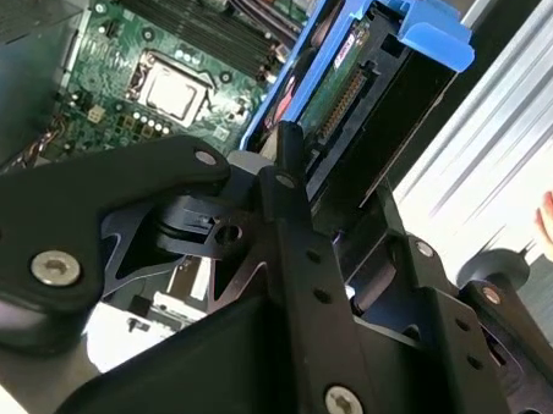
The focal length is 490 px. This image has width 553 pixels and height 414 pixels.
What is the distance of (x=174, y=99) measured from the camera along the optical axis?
0.439 m

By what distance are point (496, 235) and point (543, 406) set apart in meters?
0.465

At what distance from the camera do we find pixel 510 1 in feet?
0.796

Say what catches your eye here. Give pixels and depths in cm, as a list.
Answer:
- disk [372, 98]: 13.0 cm

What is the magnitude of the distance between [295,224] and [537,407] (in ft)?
0.201

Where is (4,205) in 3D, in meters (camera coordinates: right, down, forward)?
(-0.041, 0.000, 0.074)

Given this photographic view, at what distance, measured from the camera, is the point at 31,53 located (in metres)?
0.358

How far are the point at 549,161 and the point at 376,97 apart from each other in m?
0.420

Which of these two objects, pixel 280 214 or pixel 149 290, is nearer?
pixel 280 214

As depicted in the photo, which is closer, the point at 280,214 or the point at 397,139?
the point at 280,214

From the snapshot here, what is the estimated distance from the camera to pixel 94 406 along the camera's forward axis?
58 millimetres

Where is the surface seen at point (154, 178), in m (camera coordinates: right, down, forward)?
(-0.024, -0.006, 0.097)

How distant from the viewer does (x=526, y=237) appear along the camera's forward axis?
0.518 meters

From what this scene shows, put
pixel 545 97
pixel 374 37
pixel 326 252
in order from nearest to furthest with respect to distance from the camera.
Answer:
pixel 326 252
pixel 374 37
pixel 545 97

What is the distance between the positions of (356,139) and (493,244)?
452 millimetres

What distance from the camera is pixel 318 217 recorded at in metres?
0.146

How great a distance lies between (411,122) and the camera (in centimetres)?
13.1

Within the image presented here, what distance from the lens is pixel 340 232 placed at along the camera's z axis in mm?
147
